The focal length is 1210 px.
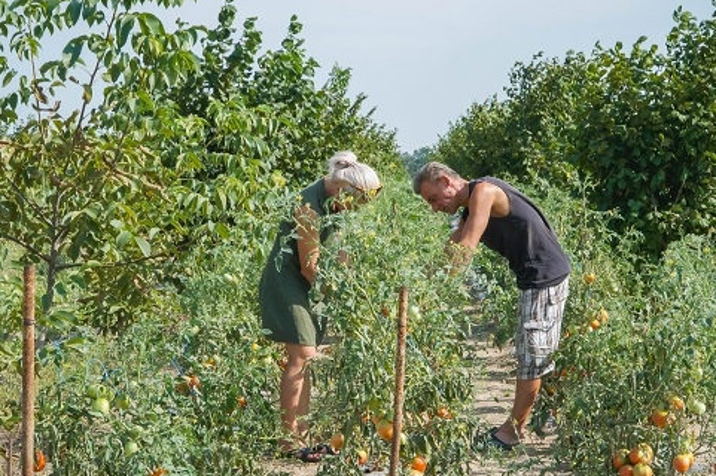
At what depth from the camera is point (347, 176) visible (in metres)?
4.63

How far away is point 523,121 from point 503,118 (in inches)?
44.0

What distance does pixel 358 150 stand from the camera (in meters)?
17.5

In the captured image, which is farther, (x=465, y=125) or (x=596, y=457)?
(x=465, y=125)

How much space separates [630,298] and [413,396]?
1.47 m

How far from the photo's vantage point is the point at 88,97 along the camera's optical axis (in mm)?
4165

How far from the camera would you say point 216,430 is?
439 cm

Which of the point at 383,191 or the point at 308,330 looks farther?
the point at 383,191

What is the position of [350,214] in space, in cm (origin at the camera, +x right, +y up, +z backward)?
(-2, 7, -390)

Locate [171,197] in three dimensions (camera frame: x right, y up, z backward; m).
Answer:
(-0.69, 0.15, -4.47)

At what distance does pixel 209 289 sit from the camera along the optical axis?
4.85 meters

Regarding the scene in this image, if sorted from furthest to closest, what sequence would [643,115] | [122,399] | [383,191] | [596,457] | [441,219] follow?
1. [643,115]
2. [441,219]
3. [383,191]
4. [596,457]
5. [122,399]

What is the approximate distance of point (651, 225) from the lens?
8554 mm

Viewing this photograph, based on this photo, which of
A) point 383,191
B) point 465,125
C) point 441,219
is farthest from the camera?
point 465,125

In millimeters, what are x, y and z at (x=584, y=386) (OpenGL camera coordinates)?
(778, -509, -4173)

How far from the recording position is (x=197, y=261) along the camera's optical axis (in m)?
4.91

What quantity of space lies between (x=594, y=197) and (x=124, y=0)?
5.45 meters

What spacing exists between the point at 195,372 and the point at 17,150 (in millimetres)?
1006

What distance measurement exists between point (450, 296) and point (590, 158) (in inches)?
199

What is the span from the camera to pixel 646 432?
399 cm

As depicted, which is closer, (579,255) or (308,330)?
(308,330)

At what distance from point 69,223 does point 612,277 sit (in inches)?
119

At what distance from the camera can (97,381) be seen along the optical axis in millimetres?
3576
